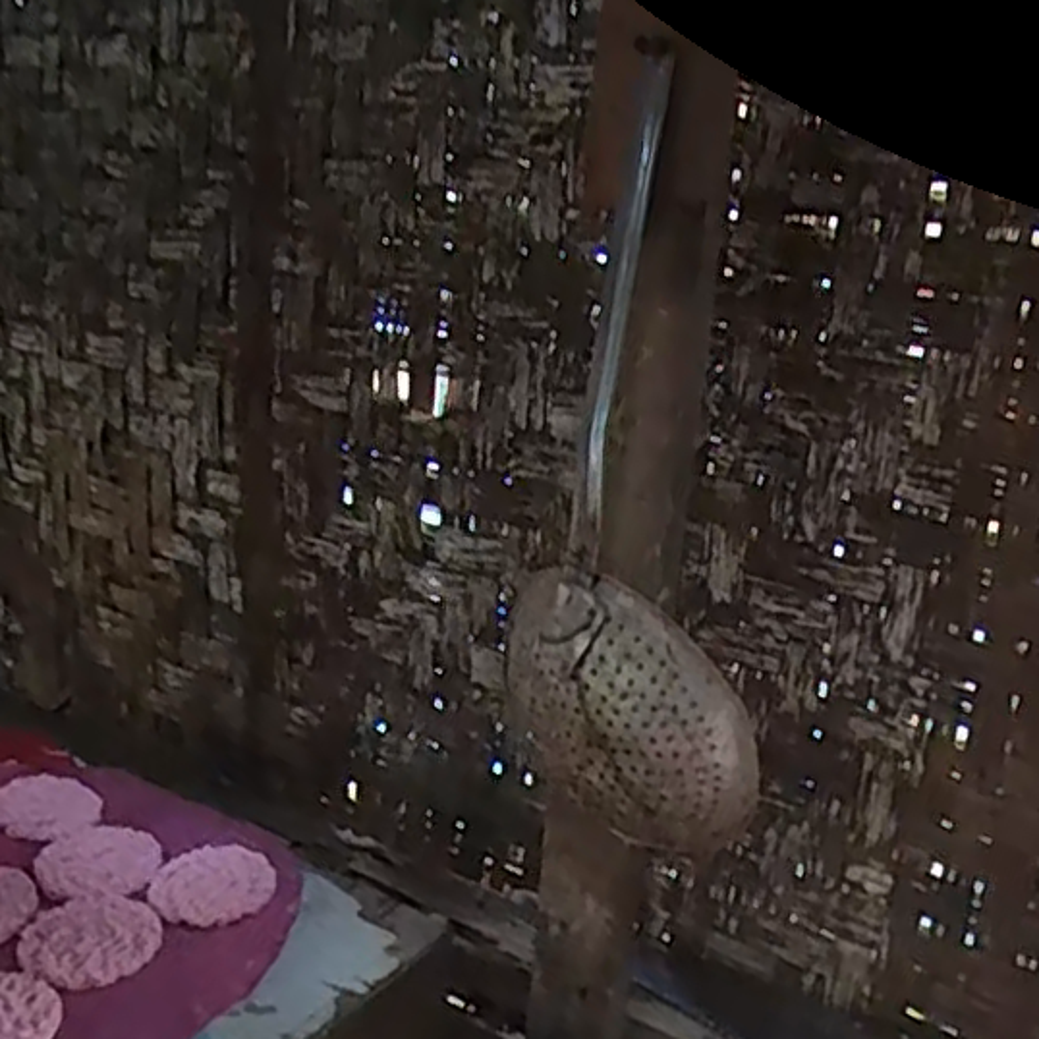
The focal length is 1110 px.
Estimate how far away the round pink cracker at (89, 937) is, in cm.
67.3
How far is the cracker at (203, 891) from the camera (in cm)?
73.5
